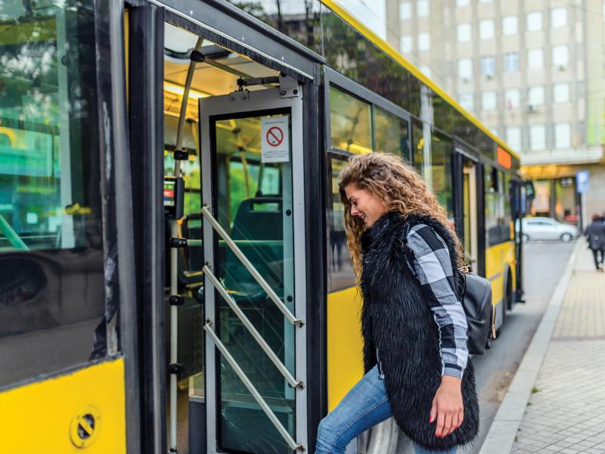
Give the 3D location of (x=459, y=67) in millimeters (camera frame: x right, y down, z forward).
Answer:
(11597, -11765, 47719)

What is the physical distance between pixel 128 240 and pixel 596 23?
1889 inches

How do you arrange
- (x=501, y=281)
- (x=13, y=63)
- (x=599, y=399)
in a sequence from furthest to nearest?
(x=501, y=281)
(x=599, y=399)
(x=13, y=63)

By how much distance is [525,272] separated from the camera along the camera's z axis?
63.8 feet

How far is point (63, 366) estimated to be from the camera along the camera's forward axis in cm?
173

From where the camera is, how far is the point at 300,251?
3.19 metres

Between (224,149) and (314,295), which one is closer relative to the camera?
(314,295)

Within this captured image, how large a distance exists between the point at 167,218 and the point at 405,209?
899 millimetres

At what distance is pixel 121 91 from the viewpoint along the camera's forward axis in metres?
1.87

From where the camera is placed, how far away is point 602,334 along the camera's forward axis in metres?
8.84

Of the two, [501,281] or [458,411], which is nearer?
[458,411]

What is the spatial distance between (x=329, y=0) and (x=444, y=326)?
6.42 ft

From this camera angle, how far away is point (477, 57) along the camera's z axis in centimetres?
4744

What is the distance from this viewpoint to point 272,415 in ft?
10.6

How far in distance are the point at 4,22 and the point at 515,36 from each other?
49.2 metres

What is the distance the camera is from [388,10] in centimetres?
5047

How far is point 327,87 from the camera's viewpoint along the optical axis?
3270mm

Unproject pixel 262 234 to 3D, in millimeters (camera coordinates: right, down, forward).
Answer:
(-219, 40, 3566)

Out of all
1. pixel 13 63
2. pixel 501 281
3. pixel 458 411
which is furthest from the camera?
pixel 501 281

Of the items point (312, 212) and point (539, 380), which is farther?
point (539, 380)

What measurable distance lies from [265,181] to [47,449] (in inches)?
126

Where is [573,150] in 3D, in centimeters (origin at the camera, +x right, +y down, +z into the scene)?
(1802, -505, 4291)

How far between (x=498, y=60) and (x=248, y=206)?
46860mm
